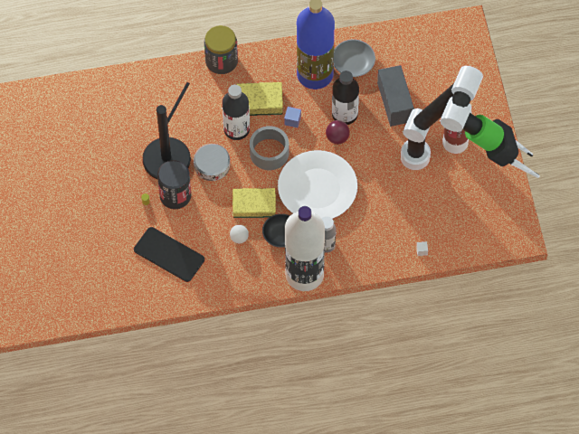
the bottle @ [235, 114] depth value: 5.49 metres.
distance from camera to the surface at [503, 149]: 5.24 metres.
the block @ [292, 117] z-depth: 5.59 metres.
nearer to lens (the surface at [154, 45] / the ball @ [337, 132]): The ball @ [337, 132].
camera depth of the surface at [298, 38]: 5.50 metres.
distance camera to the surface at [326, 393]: 6.17 metres.
